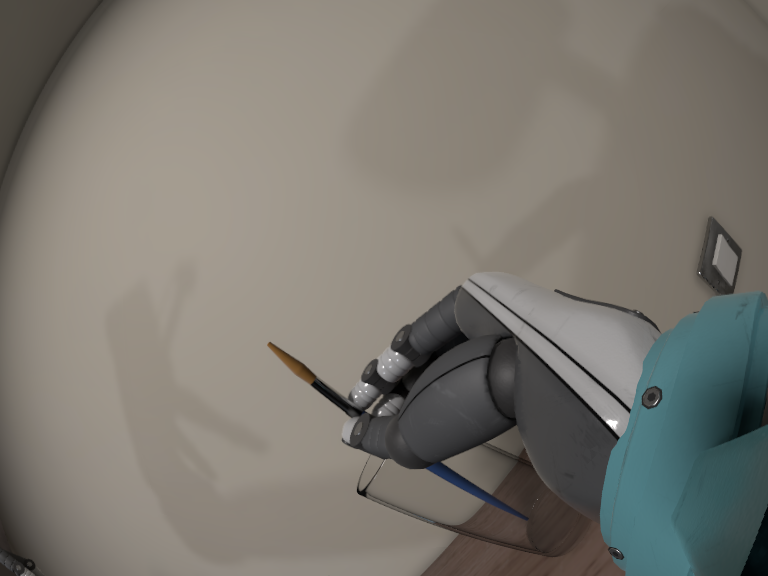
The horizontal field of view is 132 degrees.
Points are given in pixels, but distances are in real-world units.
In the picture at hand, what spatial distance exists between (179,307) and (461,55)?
0.429m

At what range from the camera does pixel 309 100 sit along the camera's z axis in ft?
1.047

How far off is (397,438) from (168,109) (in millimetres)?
473

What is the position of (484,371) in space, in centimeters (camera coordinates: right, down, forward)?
(2.6, 2.1, 8.1)

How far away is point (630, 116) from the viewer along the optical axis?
0.290 m

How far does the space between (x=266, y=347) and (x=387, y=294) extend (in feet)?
0.438

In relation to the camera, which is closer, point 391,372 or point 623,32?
point 391,372

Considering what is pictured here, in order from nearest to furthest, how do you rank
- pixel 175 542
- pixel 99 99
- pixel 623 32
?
1. pixel 623 32
2. pixel 175 542
3. pixel 99 99

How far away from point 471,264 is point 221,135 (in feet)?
1.026

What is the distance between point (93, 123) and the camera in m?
0.350

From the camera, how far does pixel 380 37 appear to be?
315 millimetres

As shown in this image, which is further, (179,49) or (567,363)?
(179,49)

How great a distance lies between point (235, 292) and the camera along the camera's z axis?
0.321 metres

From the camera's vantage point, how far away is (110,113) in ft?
1.138

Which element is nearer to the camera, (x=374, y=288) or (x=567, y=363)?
(x=567, y=363)

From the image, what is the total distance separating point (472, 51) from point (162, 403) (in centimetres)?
55.7

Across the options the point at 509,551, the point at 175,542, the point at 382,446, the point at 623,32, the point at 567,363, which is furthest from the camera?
the point at 175,542

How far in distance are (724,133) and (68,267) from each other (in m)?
1.027

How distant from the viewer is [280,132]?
0.321 m

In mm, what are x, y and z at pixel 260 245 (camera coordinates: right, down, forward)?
(-125, -43, 320)

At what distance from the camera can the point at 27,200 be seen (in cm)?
36.6

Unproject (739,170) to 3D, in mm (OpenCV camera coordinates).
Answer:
(539, -178, 271)

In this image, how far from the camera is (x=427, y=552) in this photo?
0.987ft
